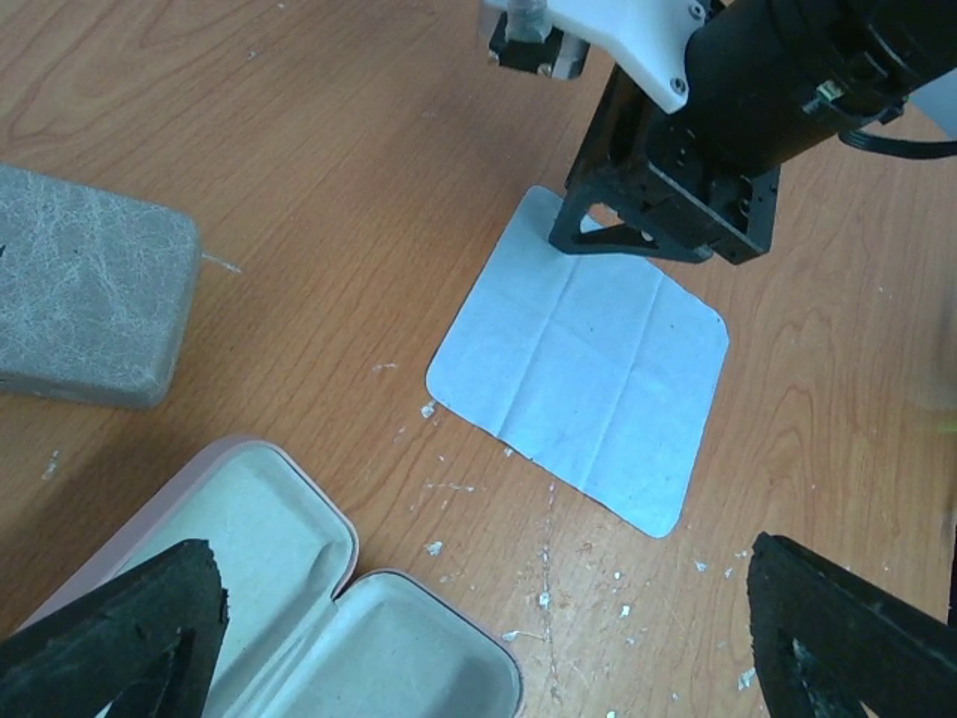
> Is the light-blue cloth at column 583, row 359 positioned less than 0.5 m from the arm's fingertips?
yes
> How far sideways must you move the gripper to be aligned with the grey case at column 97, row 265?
0.120 m to the left
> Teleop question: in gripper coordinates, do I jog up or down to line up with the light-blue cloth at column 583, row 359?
down
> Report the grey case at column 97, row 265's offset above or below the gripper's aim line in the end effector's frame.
0.023 m up
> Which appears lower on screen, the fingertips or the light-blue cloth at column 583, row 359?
the fingertips
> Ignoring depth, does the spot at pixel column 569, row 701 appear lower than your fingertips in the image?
yes
